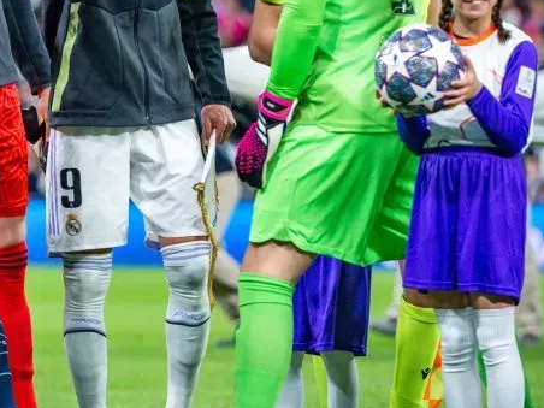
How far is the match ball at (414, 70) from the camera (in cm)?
978.9
